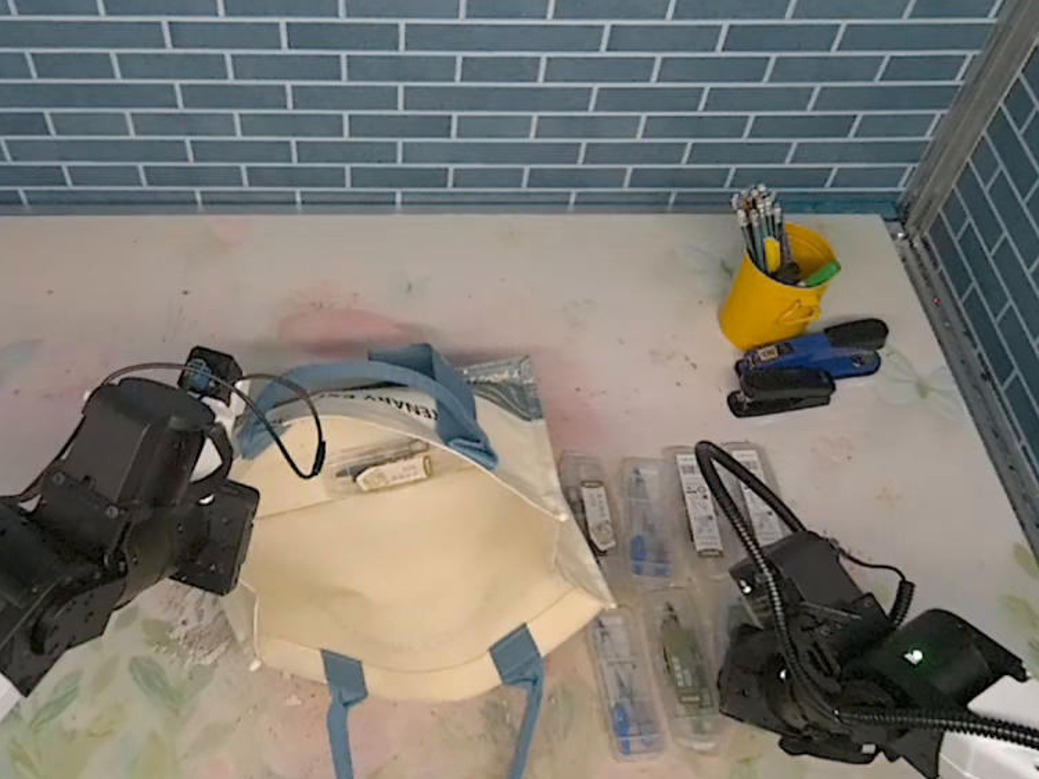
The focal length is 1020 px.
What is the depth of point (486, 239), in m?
1.234
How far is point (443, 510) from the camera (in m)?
0.977
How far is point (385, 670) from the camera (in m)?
0.832
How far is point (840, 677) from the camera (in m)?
0.615
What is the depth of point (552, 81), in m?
1.140
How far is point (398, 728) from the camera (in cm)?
85.5
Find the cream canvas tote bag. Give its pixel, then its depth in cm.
(420, 538), 96.6 cm
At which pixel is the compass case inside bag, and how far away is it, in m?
(381, 476), 0.970 m
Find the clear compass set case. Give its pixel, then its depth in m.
(583, 478), 0.997 m
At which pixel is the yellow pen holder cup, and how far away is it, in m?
(759, 311), 1.046 m
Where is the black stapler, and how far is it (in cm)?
(762, 390), 104.8 cm
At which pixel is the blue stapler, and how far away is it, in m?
(852, 347), 1.072 m
